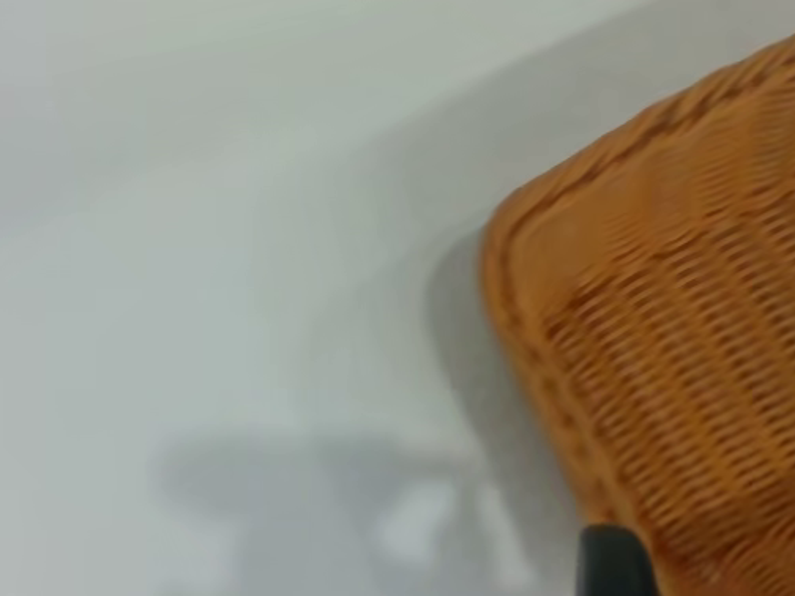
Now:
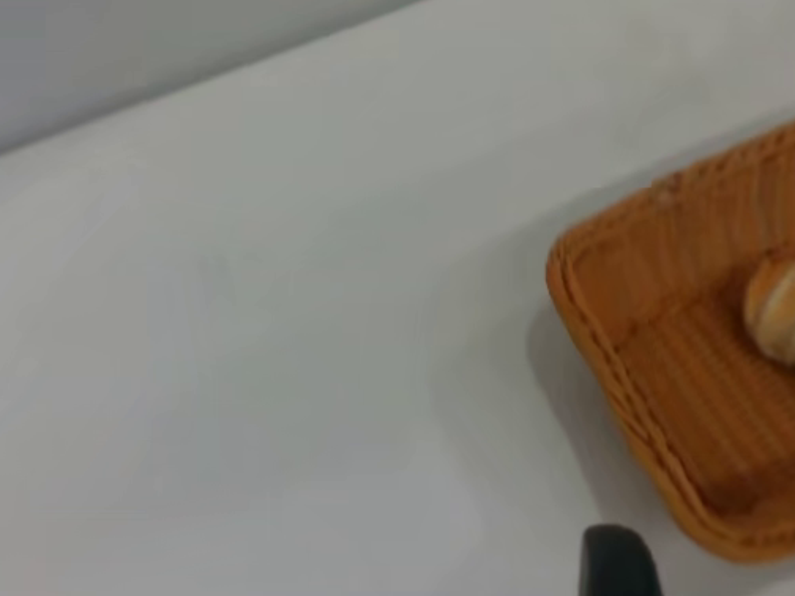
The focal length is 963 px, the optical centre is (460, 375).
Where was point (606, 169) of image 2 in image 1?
[535, 33]
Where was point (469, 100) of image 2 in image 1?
out of view
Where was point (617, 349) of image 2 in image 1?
[555, 334]
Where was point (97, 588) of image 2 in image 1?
out of view
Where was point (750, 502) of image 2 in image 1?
[721, 551]
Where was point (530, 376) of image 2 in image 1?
[431, 361]
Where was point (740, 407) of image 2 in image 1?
[712, 417]
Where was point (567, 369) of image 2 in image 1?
[481, 351]
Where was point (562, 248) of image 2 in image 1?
[505, 236]
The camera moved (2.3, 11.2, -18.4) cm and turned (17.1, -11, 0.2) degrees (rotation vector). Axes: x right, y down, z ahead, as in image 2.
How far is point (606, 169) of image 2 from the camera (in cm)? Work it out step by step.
Same point in image 1: (535, 33)
Lens distortion: small
Without the rotation = (535, 33) rotated by (-17.1, 11, -0.2) degrees = (717, 328)
Disparity in y = 328 - 169 = 159 px
Pixels from centre = 328 - 375 = -47 px
Depth = (focal length * move down - pixels from centre * move ahead) / disparity = (963 * 11.2 - (-47) * (-18.4)) / 159 = (10785.6 - 864.8) / 159 = 9920.8 / 159 = 62.4 cm
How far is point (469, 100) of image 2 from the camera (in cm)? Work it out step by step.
Same point in image 1: out of view, so can't triangulate
Depth ~ 64.9 cm
